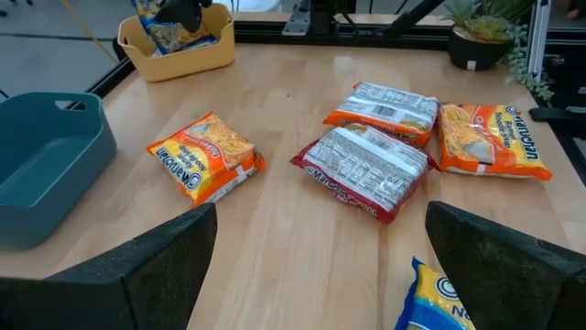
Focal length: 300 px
If the arm drove the camera straight at either of the orange packet at <399, 111> or the yellow-and-blue packet at <434, 312> at the same speed, which would leave less time to stop before impact?
[A] the orange packet
[B] the yellow-and-blue packet
=> [B] the yellow-and-blue packet
Is the gripper's left side, from the camera's view, the side facing the yellow-and-blue packet at <434, 312>?
[A] no
[B] yes
=> [A] no
Suppose a depth-based mist overlay is applied to the picture. Which of the yellow-and-blue packet at <434, 312> or the orange packet at <399, 111> would be hidden more by the mist?
[A] the orange packet
[B] the yellow-and-blue packet
=> [A] the orange packet
Trimming the picture strip by strip from its top, does the yellow-and-blue packet at <434, 312> survive longer than the orange packet at <399, 111>?
[A] no
[B] yes
=> [B] yes
